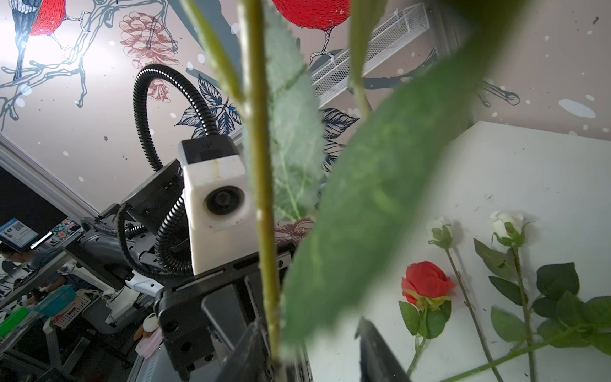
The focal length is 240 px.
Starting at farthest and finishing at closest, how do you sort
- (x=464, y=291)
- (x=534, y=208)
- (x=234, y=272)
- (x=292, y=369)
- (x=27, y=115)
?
(x=27, y=115)
(x=534, y=208)
(x=464, y=291)
(x=234, y=272)
(x=292, y=369)

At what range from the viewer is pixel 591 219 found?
371 mm

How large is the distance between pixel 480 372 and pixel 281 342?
0.39 metres

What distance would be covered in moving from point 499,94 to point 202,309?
808mm

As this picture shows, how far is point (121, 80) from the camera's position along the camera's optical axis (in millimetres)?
561

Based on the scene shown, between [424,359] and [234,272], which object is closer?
[234,272]

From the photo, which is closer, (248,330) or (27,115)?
(248,330)

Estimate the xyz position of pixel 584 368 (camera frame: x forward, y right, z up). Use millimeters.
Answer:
(269, 328, -195)

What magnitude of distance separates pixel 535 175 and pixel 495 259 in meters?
0.22

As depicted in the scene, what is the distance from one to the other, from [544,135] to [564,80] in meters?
0.11

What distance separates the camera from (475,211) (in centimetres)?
49.6

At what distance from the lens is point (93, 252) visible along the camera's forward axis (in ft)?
1.15

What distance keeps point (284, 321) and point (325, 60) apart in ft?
2.17

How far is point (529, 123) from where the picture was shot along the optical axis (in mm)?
590

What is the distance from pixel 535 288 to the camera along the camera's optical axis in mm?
348

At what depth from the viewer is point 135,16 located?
1.735 ft

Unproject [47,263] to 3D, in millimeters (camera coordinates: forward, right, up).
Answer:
(750, -793, -209)

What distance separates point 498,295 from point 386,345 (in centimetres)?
42.8

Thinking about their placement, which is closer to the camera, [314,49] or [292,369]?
[292,369]

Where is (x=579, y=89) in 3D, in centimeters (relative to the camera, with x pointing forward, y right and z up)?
(46.5, 54.4, 18.8)

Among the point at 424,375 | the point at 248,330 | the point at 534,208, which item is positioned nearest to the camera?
the point at 248,330

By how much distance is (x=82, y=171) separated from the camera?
1.979 feet

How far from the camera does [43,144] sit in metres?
0.57
